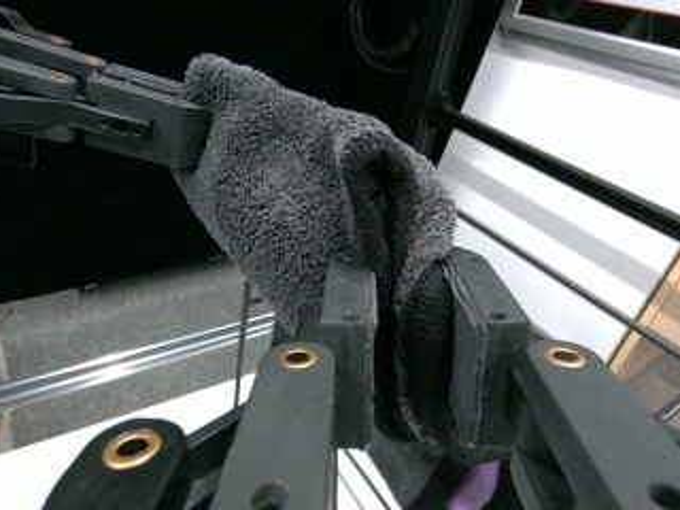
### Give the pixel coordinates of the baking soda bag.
Baking soda bag not found.

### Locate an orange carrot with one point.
Not visible.

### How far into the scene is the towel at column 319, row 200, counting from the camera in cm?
12.7

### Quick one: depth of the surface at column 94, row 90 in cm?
15.8

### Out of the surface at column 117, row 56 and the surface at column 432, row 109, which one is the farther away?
surface at column 432, row 109

